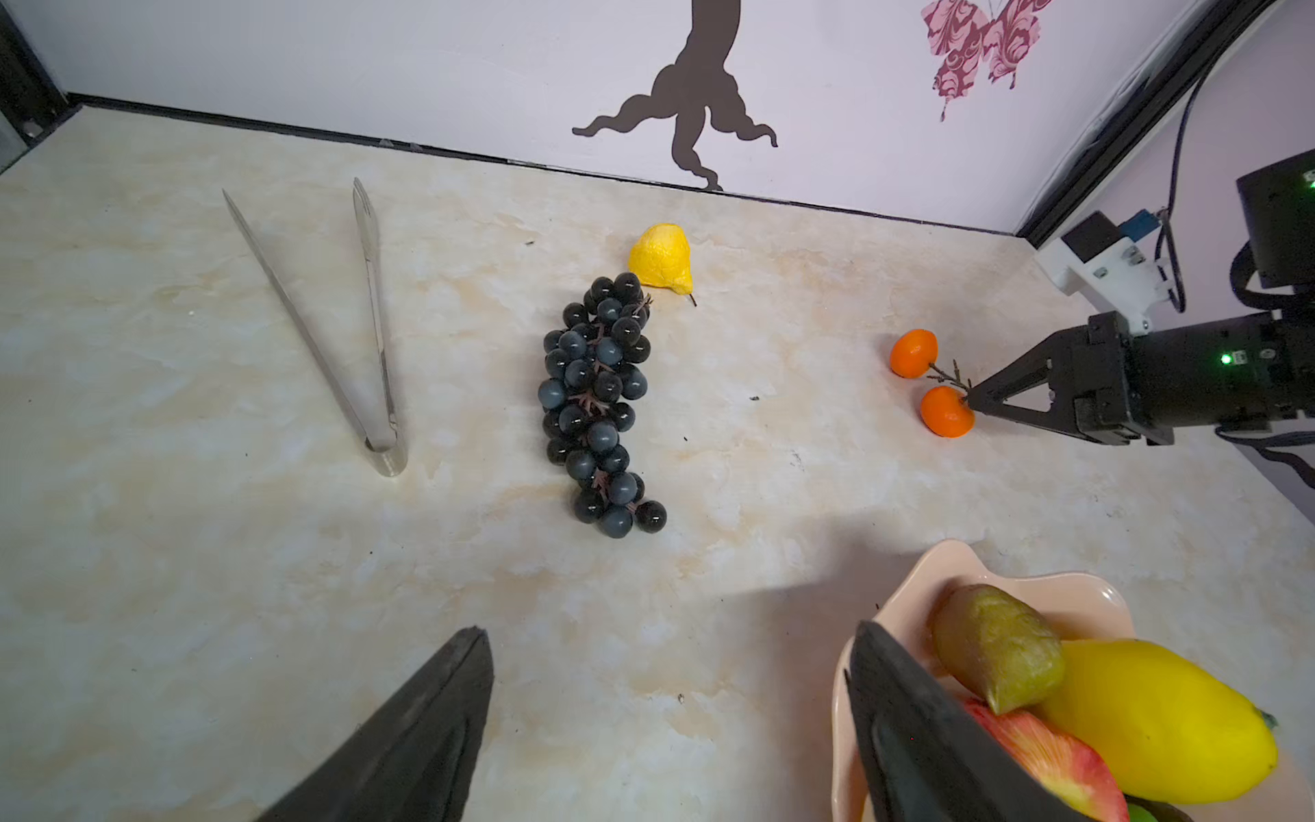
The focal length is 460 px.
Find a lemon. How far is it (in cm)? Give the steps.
Position in the image: (659, 255)
Edges: (629, 259), (690, 259)
Span in pixels = 690 − 629 = 61 px
Real span ≈ 5.2 cm
Depth = focal length × real span / span in pixels = 460 × 5.2 / 61 = 39.2 cm
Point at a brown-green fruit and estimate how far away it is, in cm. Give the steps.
Position in the image: (997, 643)
Edges: (963, 685), (1032, 608)
Span in pixels = √((1032 − 963)² + (685 − 608)²) = 103 px
Real span ≈ 4.8 cm
Depth = focal length × real span / span in pixels = 460 × 4.8 / 103 = 21.4 cm
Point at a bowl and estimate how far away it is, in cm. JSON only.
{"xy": [1079, 601], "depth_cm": 25.7}
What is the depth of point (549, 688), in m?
0.224
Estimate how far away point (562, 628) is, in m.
0.241
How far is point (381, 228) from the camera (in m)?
0.384
